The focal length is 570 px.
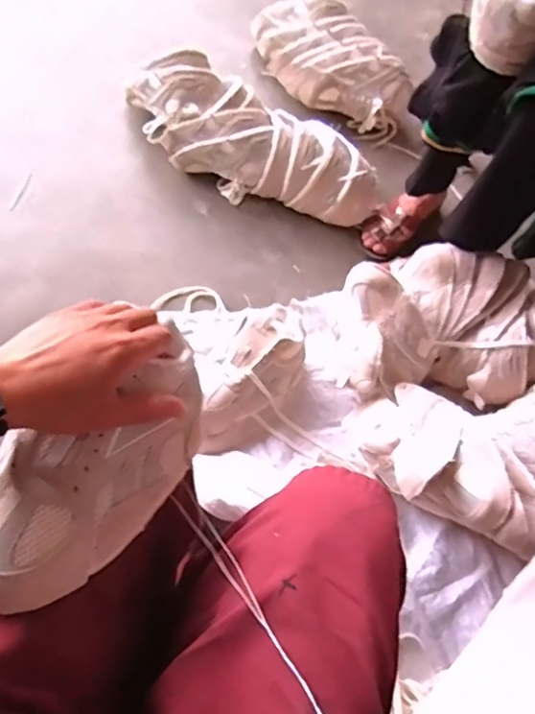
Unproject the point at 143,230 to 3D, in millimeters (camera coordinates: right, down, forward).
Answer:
(-233, -237, 1068)

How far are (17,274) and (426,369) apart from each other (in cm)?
73.4

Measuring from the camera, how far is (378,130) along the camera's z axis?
4.056 feet

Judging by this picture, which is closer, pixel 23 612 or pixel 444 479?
pixel 23 612

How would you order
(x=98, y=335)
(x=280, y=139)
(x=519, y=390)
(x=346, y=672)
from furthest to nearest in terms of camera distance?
1. (x=280, y=139)
2. (x=519, y=390)
3. (x=98, y=335)
4. (x=346, y=672)

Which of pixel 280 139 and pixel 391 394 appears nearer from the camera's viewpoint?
pixel 391 394

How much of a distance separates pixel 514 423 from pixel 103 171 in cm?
88.7

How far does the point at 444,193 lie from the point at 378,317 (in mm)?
393

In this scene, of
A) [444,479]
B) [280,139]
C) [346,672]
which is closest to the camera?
[346,672]

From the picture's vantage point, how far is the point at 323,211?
1.084 metres

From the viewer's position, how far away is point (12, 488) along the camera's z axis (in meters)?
0.409

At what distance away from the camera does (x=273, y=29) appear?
1253mm

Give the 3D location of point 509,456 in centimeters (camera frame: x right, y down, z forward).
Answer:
(33.6, 13.8, 78.9)

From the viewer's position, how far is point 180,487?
45.2 centimetres

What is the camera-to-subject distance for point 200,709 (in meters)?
0.372

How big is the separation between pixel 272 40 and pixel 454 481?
1007 millimetres

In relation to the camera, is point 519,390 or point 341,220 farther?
point 341,220

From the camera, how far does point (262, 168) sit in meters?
1.070

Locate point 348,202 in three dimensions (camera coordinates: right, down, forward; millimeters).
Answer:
(153, -293, 1073)

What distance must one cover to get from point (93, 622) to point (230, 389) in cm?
51.6

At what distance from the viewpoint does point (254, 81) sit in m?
1.294

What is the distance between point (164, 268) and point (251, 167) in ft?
0.833

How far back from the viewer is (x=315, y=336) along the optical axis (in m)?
1.023
